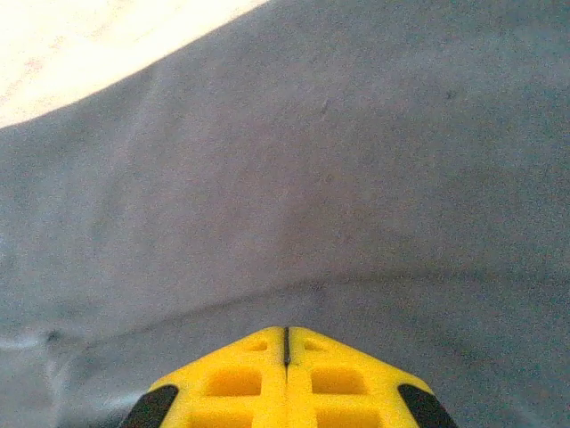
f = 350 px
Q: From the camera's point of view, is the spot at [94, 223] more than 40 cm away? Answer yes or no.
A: no
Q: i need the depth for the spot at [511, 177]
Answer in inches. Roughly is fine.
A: roughly 4 in
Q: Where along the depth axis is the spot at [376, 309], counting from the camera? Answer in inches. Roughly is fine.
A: roughly 5 in
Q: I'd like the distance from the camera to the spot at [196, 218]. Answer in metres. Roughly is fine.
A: roughly 0.13 m
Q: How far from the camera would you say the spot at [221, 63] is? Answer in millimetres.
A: roughly 111 mm
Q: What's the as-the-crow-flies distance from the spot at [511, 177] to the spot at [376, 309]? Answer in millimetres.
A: roughly 56 mm
